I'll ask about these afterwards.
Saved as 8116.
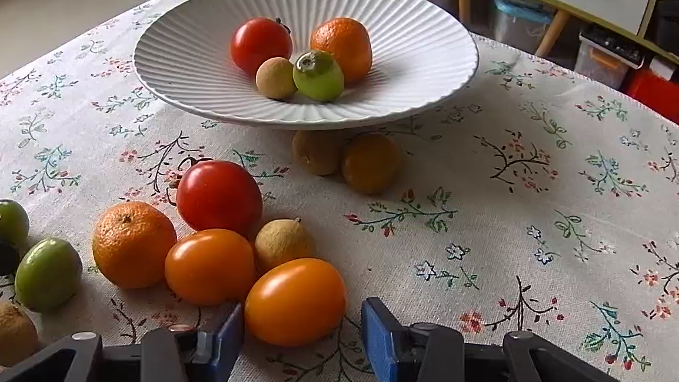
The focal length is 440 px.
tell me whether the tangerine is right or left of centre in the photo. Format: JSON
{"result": "left"}
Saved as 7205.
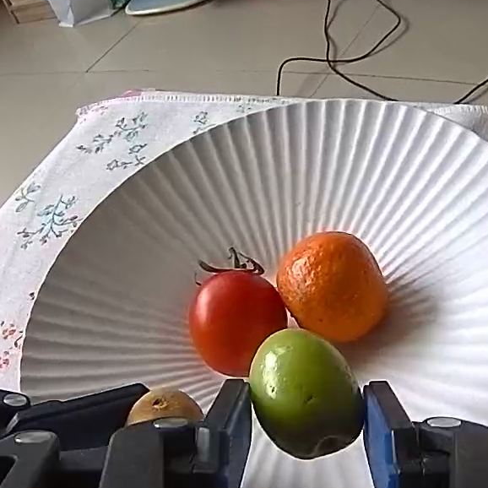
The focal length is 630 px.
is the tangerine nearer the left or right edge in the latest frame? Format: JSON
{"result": "right"}
